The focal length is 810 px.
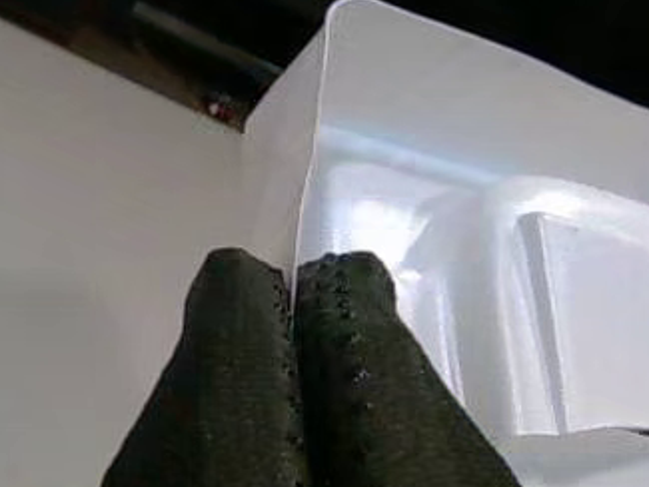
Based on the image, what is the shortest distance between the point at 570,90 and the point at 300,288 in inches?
3.04

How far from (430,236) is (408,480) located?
3.38 inches

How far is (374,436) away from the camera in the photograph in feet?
0.213

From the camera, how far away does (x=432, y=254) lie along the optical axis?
0.466 feet

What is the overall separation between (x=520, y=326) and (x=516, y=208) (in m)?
0.021

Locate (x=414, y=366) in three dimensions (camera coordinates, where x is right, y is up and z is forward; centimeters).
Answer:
(0.8, -1.1, 7.2)

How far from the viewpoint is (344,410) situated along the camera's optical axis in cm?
6.9

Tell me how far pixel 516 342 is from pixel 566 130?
0.045 meters

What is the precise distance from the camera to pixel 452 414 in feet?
0.225

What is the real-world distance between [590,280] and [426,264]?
0.026 meters

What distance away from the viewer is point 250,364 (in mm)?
69

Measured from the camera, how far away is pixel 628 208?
0.143 meters

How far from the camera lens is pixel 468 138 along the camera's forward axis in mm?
146

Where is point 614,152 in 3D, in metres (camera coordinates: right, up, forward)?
(0.052, 0.017, 0.154)

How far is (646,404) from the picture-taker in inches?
5.04

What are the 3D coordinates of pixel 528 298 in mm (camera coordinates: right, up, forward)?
(31, -8, 129)

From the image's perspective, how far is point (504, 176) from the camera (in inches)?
5.72
